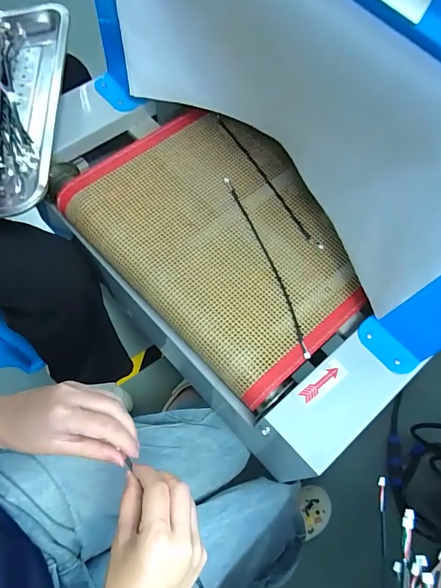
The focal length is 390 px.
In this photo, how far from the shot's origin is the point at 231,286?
1.717 ft

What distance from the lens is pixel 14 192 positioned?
0.538 m

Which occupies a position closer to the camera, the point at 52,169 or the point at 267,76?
the point at 267,76

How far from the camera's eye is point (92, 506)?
17.07 inches

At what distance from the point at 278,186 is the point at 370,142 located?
21.4 centimetres

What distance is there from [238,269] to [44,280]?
0.298 m

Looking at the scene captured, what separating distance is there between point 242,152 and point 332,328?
29.7 centimetres

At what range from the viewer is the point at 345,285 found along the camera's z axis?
0.524 meters

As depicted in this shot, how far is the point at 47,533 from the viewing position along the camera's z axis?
16.00 inches

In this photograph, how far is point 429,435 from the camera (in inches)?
38.61

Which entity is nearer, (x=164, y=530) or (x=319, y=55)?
(x=164, y=530)

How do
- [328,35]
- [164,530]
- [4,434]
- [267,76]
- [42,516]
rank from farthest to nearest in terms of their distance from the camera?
[267,76], [42,516], [328,35], [4,434], [164,530]

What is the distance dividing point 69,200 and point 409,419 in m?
0.941

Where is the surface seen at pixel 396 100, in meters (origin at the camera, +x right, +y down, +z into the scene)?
(0.142, -0.152, 0.346)

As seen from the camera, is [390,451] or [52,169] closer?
[52,169]

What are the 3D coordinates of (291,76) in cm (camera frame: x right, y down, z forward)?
(7.4, -21.9, 44.6)

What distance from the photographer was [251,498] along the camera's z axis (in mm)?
506

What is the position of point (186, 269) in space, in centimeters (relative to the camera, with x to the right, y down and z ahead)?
(-4.5, -2.9, 53.9)

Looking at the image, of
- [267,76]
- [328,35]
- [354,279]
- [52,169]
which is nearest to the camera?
[328,35]

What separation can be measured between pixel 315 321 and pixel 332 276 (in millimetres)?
72

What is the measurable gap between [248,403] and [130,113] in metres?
0.457

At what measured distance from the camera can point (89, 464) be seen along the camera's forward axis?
46.1cm

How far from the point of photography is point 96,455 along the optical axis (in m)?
0.307
